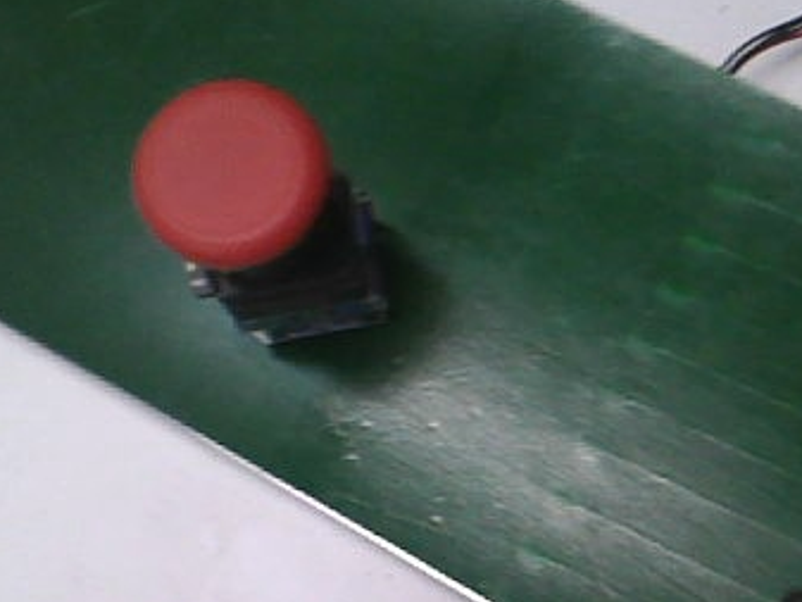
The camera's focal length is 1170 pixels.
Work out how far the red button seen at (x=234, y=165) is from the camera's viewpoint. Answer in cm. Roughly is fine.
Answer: Its depth is about 22 cm.
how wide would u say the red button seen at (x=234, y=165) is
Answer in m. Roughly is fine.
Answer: Somewhere near 0.04 m.
